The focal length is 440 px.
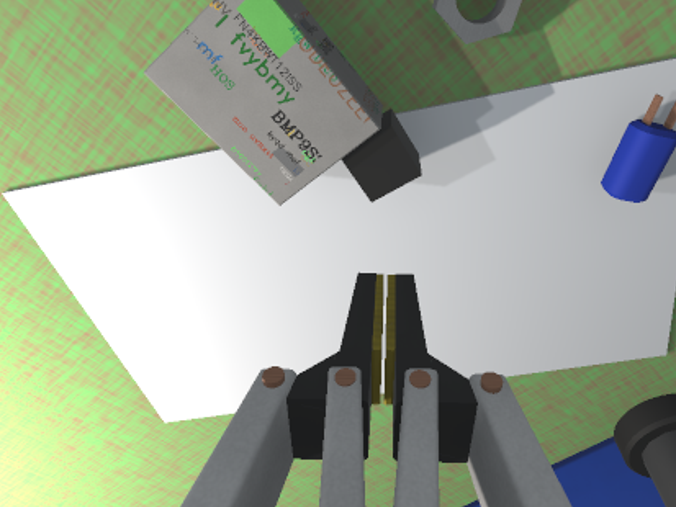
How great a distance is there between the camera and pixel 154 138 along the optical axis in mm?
274

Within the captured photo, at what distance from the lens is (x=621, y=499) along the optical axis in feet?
1.624

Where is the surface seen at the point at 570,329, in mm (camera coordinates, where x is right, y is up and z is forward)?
(178, -57, 319)

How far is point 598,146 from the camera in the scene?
0.239 m

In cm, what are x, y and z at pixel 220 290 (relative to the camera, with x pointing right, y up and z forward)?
(-8.2, -2.5, 33.2)

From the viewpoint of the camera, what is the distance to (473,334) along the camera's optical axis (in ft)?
1.086

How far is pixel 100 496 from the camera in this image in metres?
0.508

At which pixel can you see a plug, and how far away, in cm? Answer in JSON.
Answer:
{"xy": [642, 154], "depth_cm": 21.7}

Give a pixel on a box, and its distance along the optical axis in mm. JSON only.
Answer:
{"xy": [267, 84], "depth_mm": 200}

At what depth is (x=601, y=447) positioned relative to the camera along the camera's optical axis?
0.545 meters

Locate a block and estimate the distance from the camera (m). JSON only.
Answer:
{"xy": [383, 159], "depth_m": 0.227}

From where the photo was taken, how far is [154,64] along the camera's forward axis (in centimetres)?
20.2

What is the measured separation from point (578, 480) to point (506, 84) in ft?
1.767

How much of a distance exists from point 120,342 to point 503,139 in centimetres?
32.3

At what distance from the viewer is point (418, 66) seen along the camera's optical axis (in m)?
0.230
